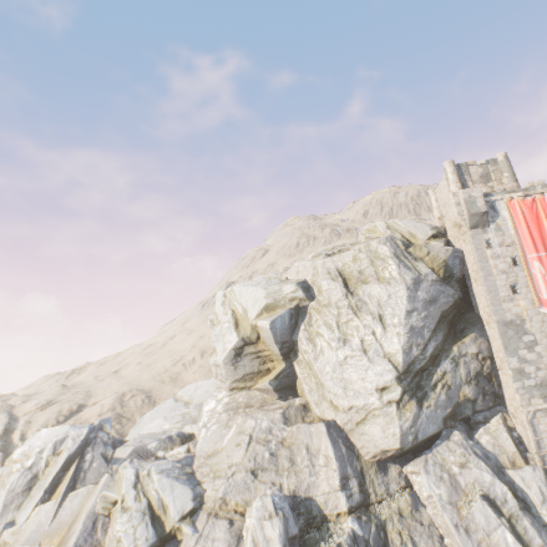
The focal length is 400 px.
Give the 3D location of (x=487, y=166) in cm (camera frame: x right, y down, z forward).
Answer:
(1906, -944, 3284)

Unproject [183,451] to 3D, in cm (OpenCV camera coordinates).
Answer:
(-563, 1156, 2775)

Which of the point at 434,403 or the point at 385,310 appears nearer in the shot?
the point at 434,403

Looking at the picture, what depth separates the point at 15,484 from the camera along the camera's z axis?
27538 mm

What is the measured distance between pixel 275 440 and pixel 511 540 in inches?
533

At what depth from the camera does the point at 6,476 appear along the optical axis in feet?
93.8

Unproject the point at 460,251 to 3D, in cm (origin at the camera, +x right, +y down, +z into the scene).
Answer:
(1393, -163, 2813)

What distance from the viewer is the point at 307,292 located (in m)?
30.7

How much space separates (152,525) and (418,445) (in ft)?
50.1

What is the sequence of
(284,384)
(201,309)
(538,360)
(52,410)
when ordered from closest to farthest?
1. (538,360)
2. (284,384)
3. (52,410)
4. (201,309)

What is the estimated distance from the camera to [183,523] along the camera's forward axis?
22.5 metres

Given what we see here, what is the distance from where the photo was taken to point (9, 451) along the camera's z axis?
4075 centimetres

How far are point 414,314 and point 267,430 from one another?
39.7 ft

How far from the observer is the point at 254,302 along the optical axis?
104ft

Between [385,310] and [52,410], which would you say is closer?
[385,310]

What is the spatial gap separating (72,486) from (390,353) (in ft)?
68.6

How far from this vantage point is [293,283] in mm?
30859

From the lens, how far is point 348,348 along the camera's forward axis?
26473mm

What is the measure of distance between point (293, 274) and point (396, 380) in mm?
12425

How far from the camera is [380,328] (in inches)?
1018

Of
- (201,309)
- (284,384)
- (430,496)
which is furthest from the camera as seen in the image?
(201,309)

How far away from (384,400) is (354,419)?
2.50 m

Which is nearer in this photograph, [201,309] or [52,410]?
[52,410]
